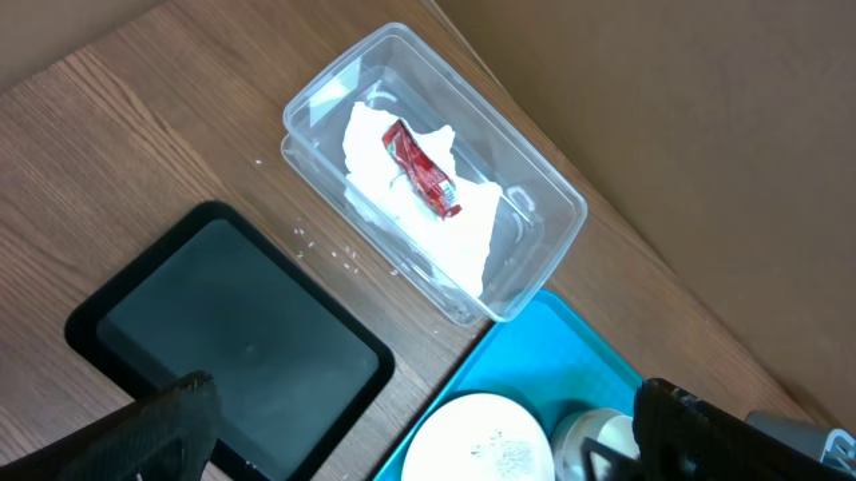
What's the distance between the gripper's fingertips and the red wrapper, in millimeters? Leave out the unit. 447
